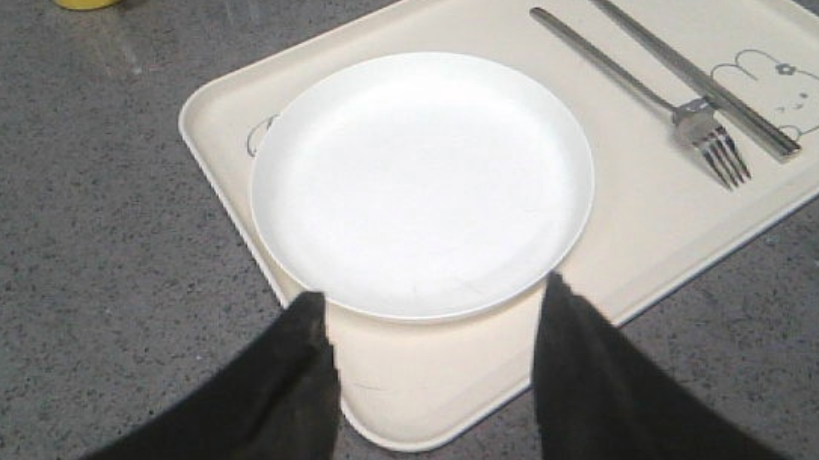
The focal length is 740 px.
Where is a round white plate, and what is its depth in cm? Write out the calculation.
Location: (426, 178)
Opposite edges: (252, 187), (593, 187)
Size in the image = 593 - 252 = 341 px
Actual size: about 18.1 cm
Distance = focal length * actual size / size in the image = 740 * 18.1 / 341 = 39.3 cm
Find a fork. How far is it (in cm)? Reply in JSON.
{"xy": [700, 131], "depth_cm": 41.0}
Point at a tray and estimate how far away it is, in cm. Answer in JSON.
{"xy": [418, 382], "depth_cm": 33.9}
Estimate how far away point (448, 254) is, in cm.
37.9
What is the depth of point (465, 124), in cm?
43.7
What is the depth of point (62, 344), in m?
0.36
